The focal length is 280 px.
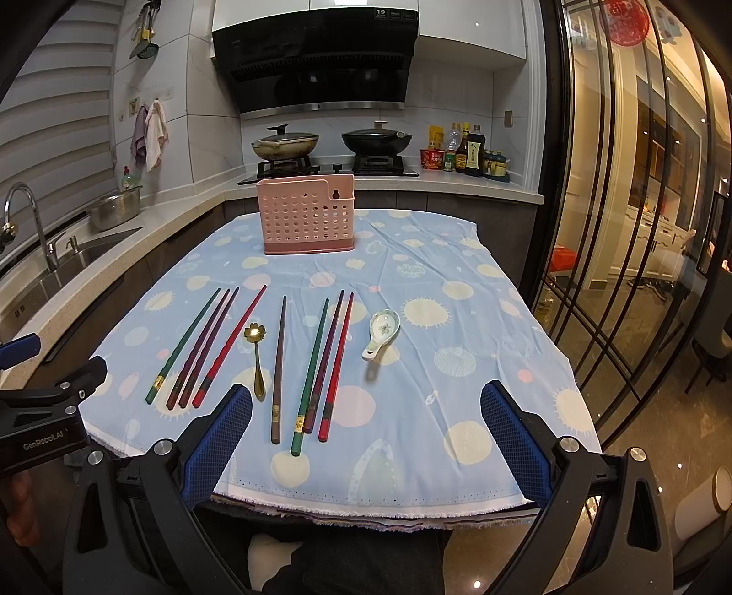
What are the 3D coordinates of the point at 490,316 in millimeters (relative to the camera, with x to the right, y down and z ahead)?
(175, 12, 380)

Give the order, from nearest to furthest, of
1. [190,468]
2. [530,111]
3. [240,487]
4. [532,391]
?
1. [190,468]
2. [240,487]
3. [532,391]
4. [530,111]

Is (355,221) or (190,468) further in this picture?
(355,221)

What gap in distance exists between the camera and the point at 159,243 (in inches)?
23.44

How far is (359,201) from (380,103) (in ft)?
2.300

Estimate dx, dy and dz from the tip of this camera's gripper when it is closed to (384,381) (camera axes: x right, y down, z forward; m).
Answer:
(0.015, 0.039, 0.155)

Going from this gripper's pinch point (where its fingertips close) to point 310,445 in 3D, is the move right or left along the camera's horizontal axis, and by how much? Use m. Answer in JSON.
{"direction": "left", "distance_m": 0.051}

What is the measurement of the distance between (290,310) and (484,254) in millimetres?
415

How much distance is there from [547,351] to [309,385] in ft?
0.989

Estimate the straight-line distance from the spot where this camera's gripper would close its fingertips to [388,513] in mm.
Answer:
136

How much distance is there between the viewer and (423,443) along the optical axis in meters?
0.224

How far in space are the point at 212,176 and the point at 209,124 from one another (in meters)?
0.258

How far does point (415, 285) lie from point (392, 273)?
5.2 centimetres

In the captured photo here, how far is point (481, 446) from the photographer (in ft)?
0.713

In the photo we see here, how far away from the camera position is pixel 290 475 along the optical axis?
7.71 inches

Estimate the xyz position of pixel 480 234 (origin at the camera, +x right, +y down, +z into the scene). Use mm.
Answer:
(473, -307, 1100)

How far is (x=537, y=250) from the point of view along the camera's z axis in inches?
44.59

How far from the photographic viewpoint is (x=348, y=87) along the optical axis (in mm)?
1112

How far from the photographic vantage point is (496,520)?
0.587 ft

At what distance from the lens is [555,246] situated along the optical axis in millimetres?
1109

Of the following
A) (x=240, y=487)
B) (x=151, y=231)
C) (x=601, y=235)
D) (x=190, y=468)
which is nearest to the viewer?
(x=190, y=468)

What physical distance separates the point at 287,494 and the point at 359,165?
49.65 inches

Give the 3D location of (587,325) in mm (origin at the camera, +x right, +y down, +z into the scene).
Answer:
(844, 67, 852)

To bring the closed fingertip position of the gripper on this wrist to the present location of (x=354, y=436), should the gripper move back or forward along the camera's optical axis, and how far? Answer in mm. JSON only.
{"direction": "forward", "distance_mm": 102}

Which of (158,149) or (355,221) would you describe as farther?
(158,149)

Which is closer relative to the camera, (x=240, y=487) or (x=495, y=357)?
(x=240, y=487)

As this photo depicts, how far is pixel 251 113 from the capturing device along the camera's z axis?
1185 millimetres
